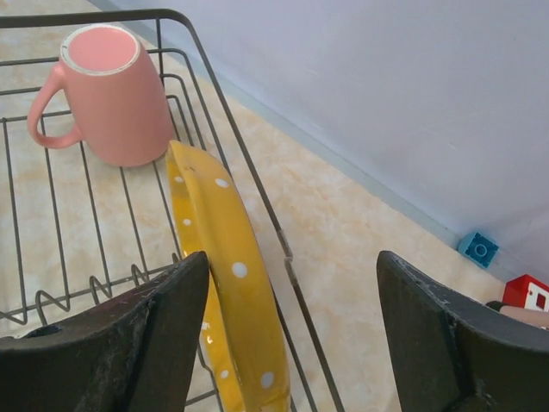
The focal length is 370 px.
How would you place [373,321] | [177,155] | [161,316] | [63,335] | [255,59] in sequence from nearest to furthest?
1. [63,335]
2. [161,316]
3. [177,155]
4. [373,321]
5. [255,59]

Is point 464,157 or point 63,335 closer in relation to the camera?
point 63,335

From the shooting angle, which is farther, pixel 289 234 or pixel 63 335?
pixel 289 234

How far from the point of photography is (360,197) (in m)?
0.423

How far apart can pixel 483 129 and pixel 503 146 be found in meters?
0.025

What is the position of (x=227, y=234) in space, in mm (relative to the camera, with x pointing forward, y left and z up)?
(163, 20, -12)

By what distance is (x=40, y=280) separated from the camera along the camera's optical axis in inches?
13.11

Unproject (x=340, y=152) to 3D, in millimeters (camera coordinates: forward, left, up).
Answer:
(459, -83, 67)

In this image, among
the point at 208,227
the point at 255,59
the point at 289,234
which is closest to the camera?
the point at 208,227

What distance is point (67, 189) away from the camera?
1.234 ft

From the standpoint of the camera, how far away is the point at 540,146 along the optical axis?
309 mm

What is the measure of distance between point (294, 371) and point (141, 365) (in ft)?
0.875

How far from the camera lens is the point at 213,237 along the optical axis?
159 millimetres

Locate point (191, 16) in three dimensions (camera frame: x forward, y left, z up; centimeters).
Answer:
(45.6, 9.9, 22.8)

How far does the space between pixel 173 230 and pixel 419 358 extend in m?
0.305

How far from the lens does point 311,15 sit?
360 millimetres

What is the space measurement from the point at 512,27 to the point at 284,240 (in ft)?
0.859

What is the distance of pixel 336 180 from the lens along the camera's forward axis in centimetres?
43.0

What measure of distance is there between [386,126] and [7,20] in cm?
35.2

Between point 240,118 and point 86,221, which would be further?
point 240,118

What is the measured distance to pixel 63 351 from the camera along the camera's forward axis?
0.194 ft

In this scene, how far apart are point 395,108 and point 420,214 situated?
5.40 inches

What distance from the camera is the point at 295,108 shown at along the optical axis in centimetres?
46.1
